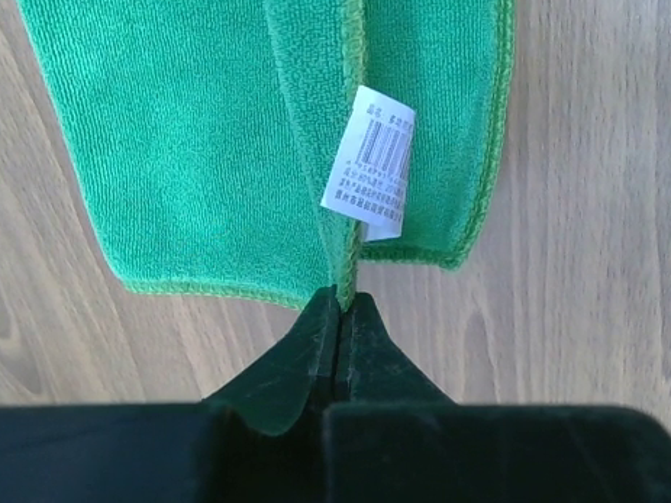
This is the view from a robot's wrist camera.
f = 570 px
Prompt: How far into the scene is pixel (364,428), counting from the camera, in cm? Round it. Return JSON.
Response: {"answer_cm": 3}

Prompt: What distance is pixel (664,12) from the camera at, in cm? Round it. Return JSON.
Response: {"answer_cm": 14}

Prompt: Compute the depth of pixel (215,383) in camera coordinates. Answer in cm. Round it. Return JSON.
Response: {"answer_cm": 25}

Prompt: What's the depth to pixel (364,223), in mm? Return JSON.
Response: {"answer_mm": 148}

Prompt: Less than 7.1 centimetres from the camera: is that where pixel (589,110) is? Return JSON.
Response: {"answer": false}

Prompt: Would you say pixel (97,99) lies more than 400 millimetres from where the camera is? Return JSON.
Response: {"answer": false}

